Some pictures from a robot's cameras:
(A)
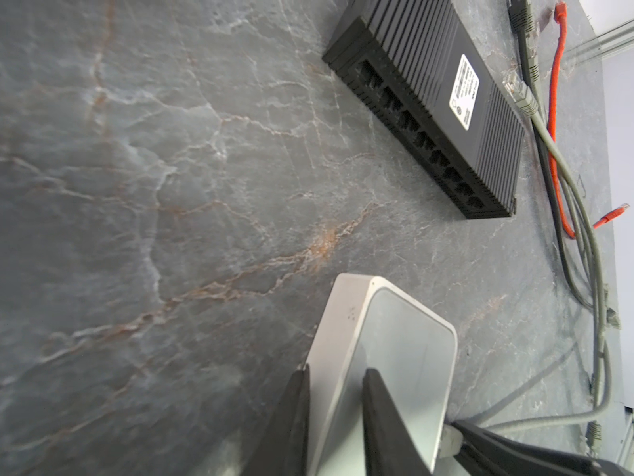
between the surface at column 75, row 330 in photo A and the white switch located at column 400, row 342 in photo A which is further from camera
The white switch located at column 400, row 342 in photo A
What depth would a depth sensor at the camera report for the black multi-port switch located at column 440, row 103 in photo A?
Around 126 mm
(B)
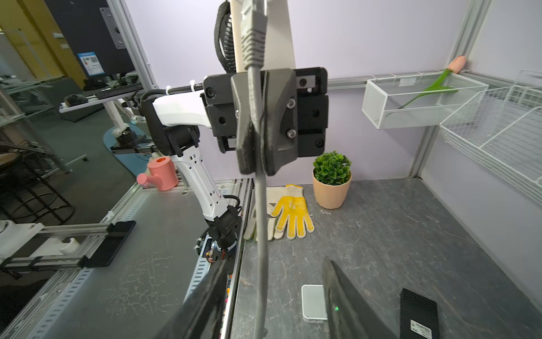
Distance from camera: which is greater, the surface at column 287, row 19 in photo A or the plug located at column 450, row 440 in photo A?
The plug located at column 450, row 440 in photo A
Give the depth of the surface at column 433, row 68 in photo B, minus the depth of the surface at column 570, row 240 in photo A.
316 mm
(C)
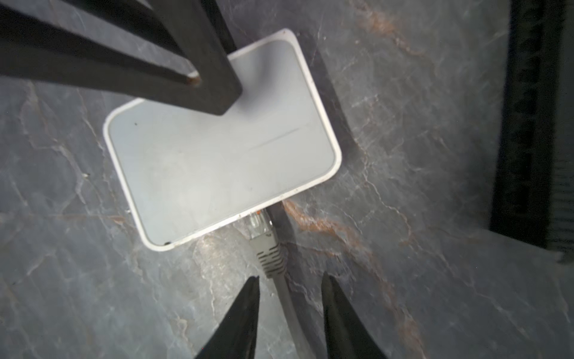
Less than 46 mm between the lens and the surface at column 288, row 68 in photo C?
No
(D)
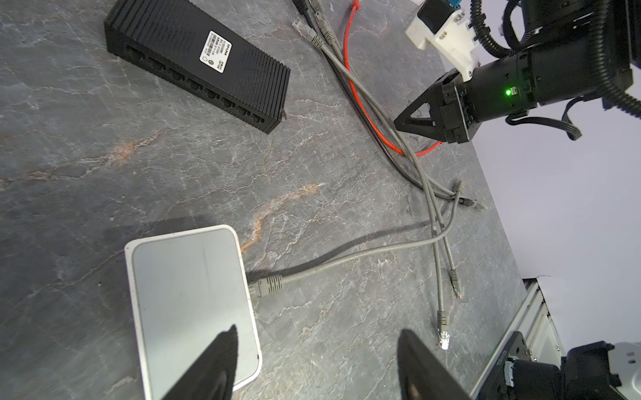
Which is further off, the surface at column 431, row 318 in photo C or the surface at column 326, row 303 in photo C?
The surface at column 431, row 318 in photo C
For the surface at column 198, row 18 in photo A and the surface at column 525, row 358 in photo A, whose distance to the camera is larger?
The surface at column 525, row 358 in photo A
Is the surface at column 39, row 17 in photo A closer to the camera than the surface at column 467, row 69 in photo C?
Yes
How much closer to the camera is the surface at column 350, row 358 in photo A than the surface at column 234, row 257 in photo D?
97 mm
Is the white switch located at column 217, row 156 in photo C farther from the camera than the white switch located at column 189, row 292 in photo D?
No
